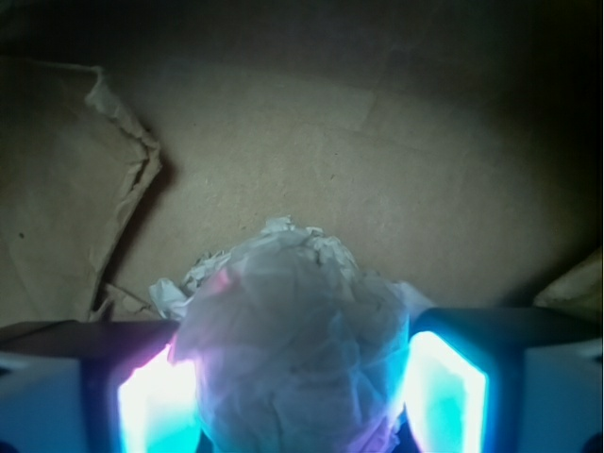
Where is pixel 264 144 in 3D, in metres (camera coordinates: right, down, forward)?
(-0.006, -0.022, 0.081)

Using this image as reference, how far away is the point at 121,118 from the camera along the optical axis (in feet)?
0.236

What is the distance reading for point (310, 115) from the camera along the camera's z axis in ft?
0.264

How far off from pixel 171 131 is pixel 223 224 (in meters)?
0.028

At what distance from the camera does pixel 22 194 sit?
0.079 meters

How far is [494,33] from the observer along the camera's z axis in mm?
65

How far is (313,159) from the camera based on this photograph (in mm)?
81

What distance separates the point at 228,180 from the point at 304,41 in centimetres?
3.9

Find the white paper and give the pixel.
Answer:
[297,341]

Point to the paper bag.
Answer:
(297,321)

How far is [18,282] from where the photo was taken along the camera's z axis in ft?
0.254

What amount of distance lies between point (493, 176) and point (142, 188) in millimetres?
90

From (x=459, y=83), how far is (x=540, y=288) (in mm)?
58

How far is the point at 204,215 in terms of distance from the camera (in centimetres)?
8.0

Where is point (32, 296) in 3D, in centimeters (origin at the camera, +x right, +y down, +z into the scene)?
(-6.7, 1.7, 7.7)

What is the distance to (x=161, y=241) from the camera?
7.9 cm
